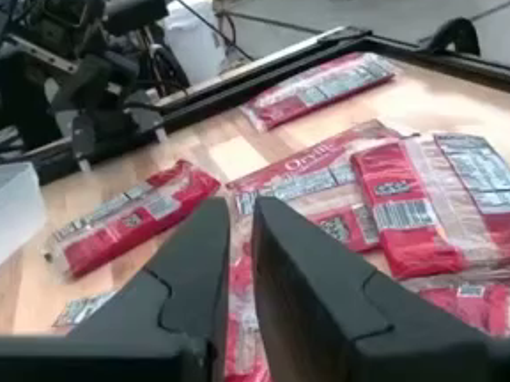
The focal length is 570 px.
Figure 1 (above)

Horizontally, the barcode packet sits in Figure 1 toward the right.
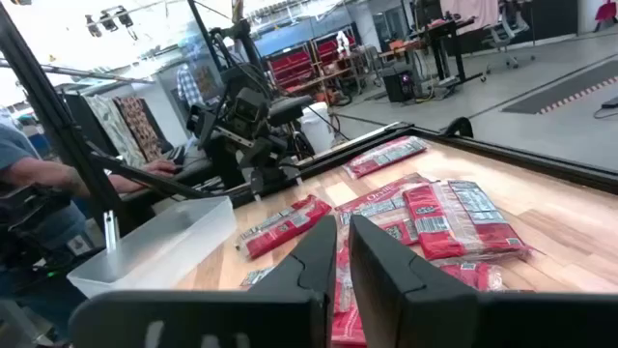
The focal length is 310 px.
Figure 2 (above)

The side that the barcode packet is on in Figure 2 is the right.
